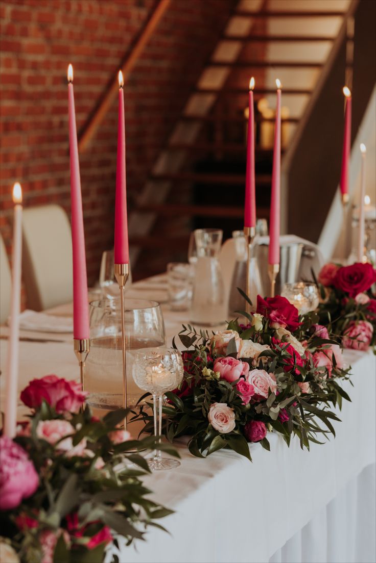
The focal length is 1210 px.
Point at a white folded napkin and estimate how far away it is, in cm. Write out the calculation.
Location: (44, 322)
Endpoints: (8, 322), (72, 325)
Size in pixels = √((72 − 8)² + (325 − 322)²) = 64 px
Real size ≈ 12.0 cm
Depth = focal length × real size ÷ size in pixels = 1210 × 12.0 ÷ 64 = 226.9 cm
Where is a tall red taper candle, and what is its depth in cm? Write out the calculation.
Location: (76, 227)
Endpoints: (70, 65), (83, 337)
Size in pixels = √((83 − 70)² + (337 − 65)²) = 272 px
Real size ≈ 30.7 cm
Depth = focal length × real size ÷ size in pixels = 1210 × 30.7 ÷ 272 = 136.6 cm
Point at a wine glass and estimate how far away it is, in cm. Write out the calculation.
Location: (158, 383)
Endpoints: (158, 349), (160, 469)
Size in pixels = √((160 − 158)² + (469 − 349)²) = 120 px
Real size ≈ 14.1 cm
Depth = focal length × real size ÷ size in pixels = 1210 × 14.1 ÷ 120 = 142.2 cm
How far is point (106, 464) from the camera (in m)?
1.201
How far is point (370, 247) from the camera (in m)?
2.319
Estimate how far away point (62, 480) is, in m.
1.156
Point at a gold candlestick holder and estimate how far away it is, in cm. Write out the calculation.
Location: (121, 283)
Endpoints: (121, 264), (125, 429)
Size in pixels = √((125 − 121)² + (429 − 264)²) = 165 px
Real size ≈ 20.2 cm
Depth = focal length × real size ÷ size in pixels = 1210 × 20.2 ÷ 165 = 148.1 cm
